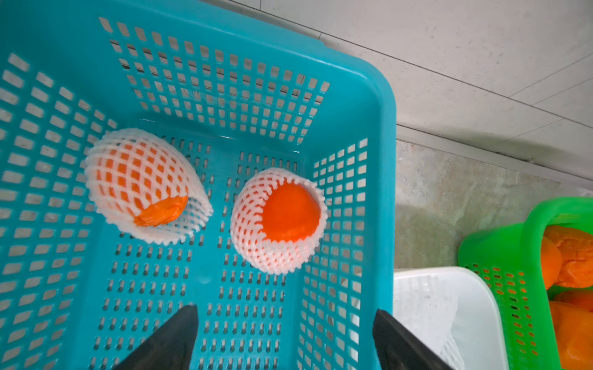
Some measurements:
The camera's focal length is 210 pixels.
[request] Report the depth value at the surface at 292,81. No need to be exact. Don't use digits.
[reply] six inches
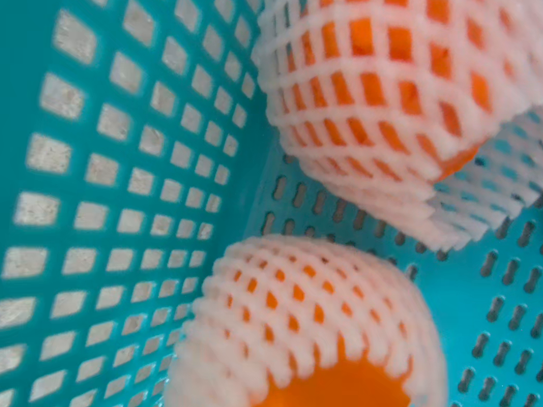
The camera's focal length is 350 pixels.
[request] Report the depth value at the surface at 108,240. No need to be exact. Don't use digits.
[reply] four inches
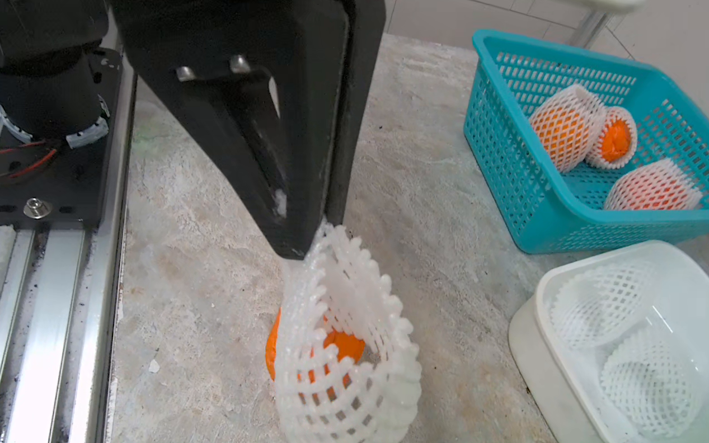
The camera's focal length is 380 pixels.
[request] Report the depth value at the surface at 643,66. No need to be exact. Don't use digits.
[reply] twenty-one inches
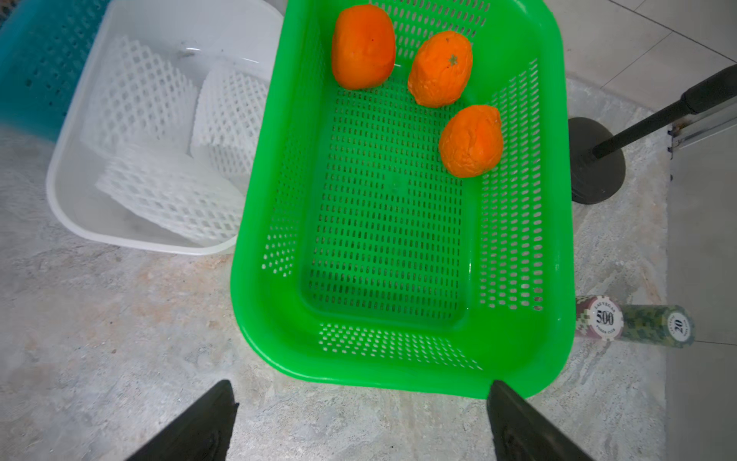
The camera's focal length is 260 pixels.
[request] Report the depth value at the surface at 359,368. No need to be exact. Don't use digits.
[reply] seven inches
